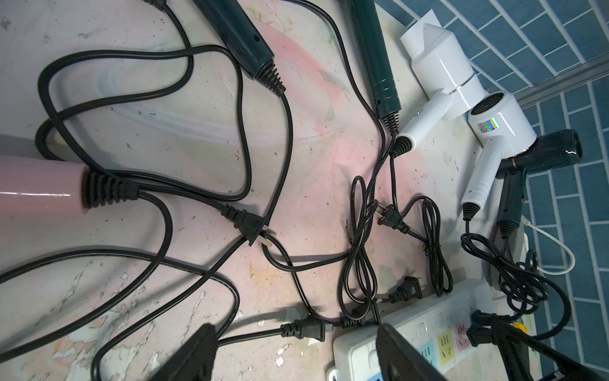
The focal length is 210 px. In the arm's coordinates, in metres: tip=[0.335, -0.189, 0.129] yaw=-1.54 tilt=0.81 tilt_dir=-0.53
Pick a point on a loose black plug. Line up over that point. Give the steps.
Loose black plug: at (306, 327)
Going straight down, the gripper lands at: (237, 286)
Error right in the picture ≈ 0.062 m
Error up in the picture ≈ -0.037 m
Picture right, in the arm's axes = (cos(yaw), sin(yaw)) = (cos(-1.54), sin(-1.54)) = (0.031, -1.000)
Picture up, in the arm's axes = (-sin(yaw), cos(yaw)) = (1.000, 0.031)
Move = error right × picture right + error up × picture up = 0.062 × (0.031, -1.000) + (-0.037) × (1.000, 0.031) = (-0.035, -0.063) m
New position = tip + move = (0.335, -0.189) + (-0.035, -0.063) = (0.300, -0.252) m
Distance to move = √((-0.035)² + (-0.063)²) = 0.072 m
Lined up before the move (within 0.02 m)? 0.072 ≥ 0.02, so no
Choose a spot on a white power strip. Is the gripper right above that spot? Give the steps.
White power strip: at (359, 346)
Going straight down, the gripper lands at: (237, 286)
Error right in the picture ≈ 0.116 m
Error up in the picture ≈ -0.059 m
Picture right, in the arm's axes = (cos(yaw), sin(yaw)) = (cos(-1.54), sin(-1.54)) = (0.031, -1.000)
Picture up, in the arm's axes = (-sin(yaw), cos(yaw)) = (1.000, 0.031)
Move = error right × picture right + error up × picture up = 0.116 × (0.031, -1.000) + (-0.059) × (1.000, 0.031) = (-0.055, -0.118) m
New position = tip + move = (0.335, -0.189) + (-0.055, -0.118) = (0.280, -0.307) m
Distance to move = √((-0.055)² + (-0.118)²) = 0.130 m
Lined up (within 0.02 m)? 0.130 ≥ 0.02, so no
